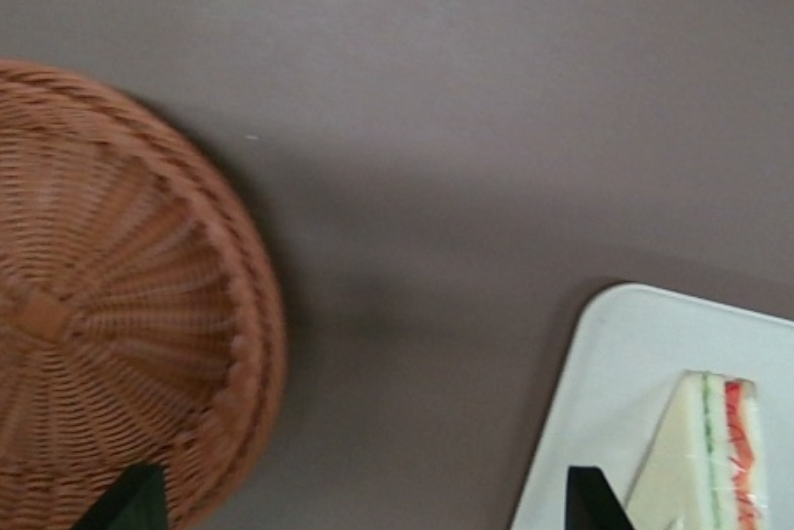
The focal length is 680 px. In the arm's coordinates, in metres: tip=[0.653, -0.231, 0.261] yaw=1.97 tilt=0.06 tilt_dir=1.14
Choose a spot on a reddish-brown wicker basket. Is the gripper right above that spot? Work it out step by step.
Reddish-brown wicker basket: at (69, 300)
Spot straight below the gripper: (381, 252)
Error right in the picture ≈ -0.187 m
Error up in the picture ≈ -0.024 m
Picture right, in the arm's axes = (cos(yaw), sin(yaw)) = (cos(1.97), sin(1.97)) = (-0.389, 0.921)
Picture up, in the arm's axes = (-sin(yaw), cos(yaw)) = (-0.921, -0.389)
Move = error right × picture right + error up × picture up = -0.187 × (-0.389, 0.921) + (-0.024) × (-0.921, -0.389) = (0.095, -0.163) m
Target = tip + move = (0.653, -0.231) + (0.095, -0.163) = (0.748, -0.394) m
Distance to move = √(0.095² + (-0.163)²) = 0.189 m
Lined up (within 0.02 m)? 0.189 ≥ 0.02, so no
